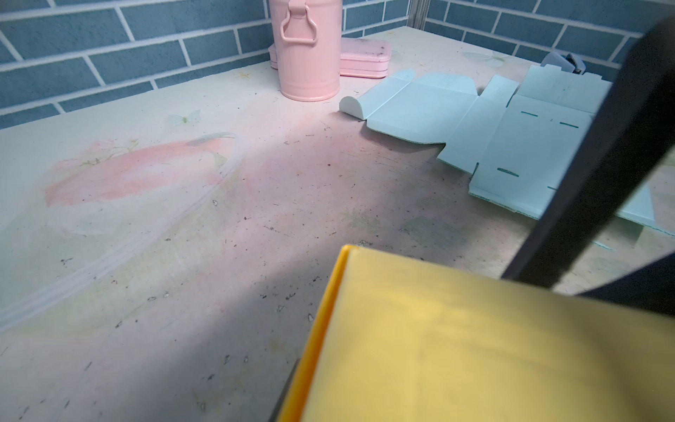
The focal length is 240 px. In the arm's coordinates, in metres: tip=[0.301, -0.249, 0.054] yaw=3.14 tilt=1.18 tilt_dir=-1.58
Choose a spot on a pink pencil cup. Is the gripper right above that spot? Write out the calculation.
Pink pencil cup: pixel (306, 21)
Spot straight below the gripper: (324, 391)
Gap right in the image ≈ -0.023 m
Gap up in the image ≈ 0.330 m
Image right, in the arm's axes = (cos(yaw), sin(yaw)) = (cos(3.14), sin(3.14)) = (-1.000, 0.002)
Image up, in the arm's axes = (-sin(yaw), cos(yaw)) = (-0.002, -1.000)
Move = gap right * image right + gap up * image up = -0.023 * (-1.000, 0.002) + 0.330 * (-0.002, -1.000) = (0.022, -0.330) m
Goal = tip + move = (0.301, -0.249) + (0.022, -0.330) = (0.323, -0.579) m
Length of the move = sqrt(0.022^2 + (-0.330)^2) = 0.331 m
Lined up (within 0.02 m)? 0.331 >= 0.02, so no
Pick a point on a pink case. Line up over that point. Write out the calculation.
Pink case: pixel (366, 55)
Spot straight below the gripper: (324, 391)
Gap right in the image ≈ 0.067 m
Gap up in the image ≈ 0.418 m
Image right, in the arm's axes = (cos(yaw), sin(yaw)) = (cos(3.14), sin(3.14)) = (-1.000, 0.002)
Image up, in the arm's axes = (-sin(yaw), cos(yaw)) = (-0.002, -1.000)
Move = gap right * image right + gap up * image up = 0.067 * (-1.000, 0.002) + 0.418 * (-0.002, -1.000) = (-0.068, -0.418) m
Goal = tip + move = (0.301, -0.249) + (-0.068, -0.418) = (0.233, -0.667) m
Length of the move = sqrt((-0.068)^2 + (-0.418)^2) = 0.423 m
Already lined up (within 0.02 m)? 0.423 >= 0.02, so no
